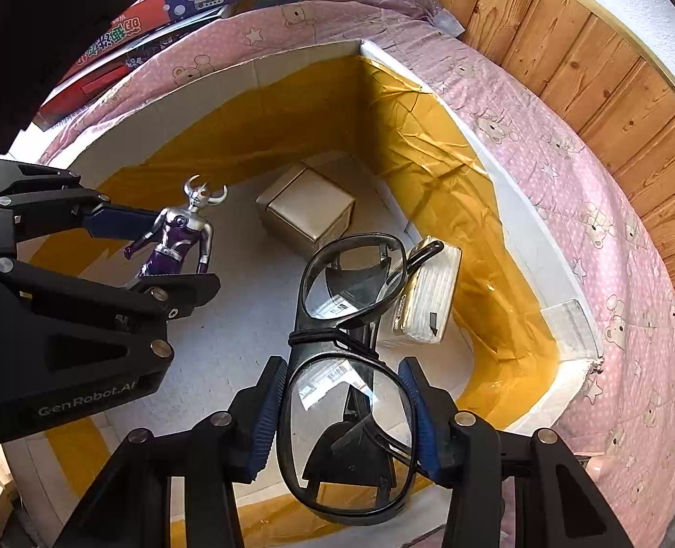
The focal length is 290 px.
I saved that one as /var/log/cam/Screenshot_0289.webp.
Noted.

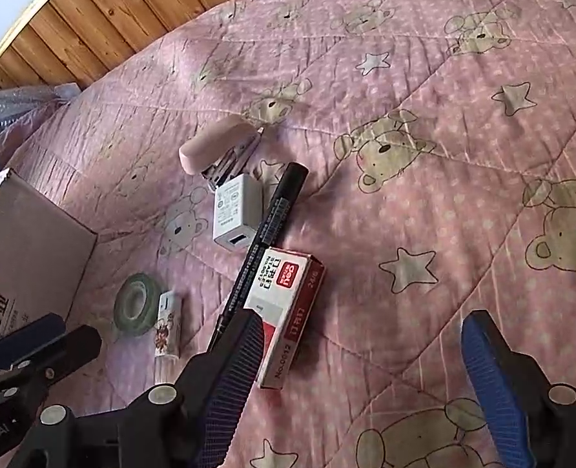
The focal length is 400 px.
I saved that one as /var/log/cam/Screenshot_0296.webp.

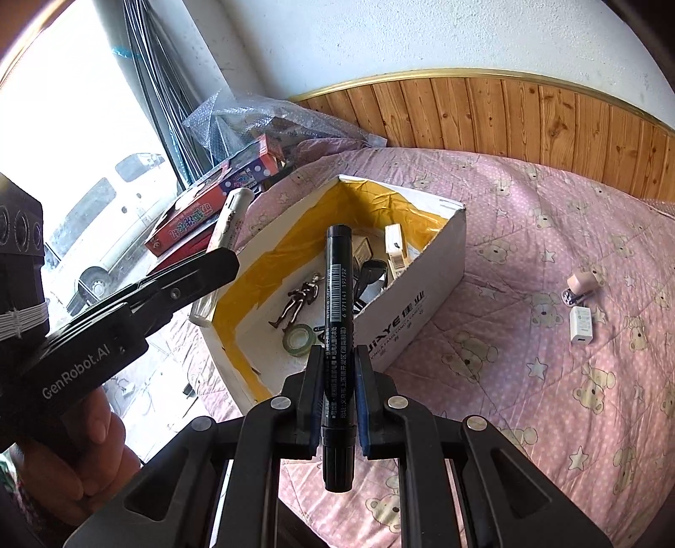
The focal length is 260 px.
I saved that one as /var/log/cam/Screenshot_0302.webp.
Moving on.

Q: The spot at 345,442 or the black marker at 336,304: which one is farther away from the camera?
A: black marker at 336,304
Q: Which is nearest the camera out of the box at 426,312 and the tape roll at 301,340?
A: box
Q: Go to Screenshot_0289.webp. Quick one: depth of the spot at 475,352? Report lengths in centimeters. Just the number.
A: 19.3
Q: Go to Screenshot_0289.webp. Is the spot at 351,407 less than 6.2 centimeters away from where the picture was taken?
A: No
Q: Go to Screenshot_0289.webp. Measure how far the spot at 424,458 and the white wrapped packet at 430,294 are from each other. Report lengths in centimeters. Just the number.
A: 8.2
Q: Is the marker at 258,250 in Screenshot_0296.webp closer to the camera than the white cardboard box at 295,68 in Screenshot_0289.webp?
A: No
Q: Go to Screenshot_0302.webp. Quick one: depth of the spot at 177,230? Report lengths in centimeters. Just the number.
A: 65.1
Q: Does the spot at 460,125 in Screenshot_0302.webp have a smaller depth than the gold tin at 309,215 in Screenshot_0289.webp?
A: No
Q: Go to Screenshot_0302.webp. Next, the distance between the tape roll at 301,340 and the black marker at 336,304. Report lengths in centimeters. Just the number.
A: 25.4
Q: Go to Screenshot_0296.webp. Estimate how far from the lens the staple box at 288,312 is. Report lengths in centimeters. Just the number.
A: 19.2
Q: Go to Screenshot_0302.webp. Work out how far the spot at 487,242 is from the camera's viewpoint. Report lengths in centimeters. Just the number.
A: 36.1
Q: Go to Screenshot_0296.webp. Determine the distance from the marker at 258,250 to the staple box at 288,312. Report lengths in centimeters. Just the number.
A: 5.3
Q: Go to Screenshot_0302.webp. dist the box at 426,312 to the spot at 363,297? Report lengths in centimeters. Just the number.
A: 9.4
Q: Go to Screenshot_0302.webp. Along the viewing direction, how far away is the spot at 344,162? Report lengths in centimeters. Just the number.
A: 70.2
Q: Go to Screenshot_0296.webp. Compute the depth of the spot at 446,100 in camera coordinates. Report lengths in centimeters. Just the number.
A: 23.5
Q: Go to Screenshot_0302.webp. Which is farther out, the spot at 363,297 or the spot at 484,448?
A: spot at 363,297
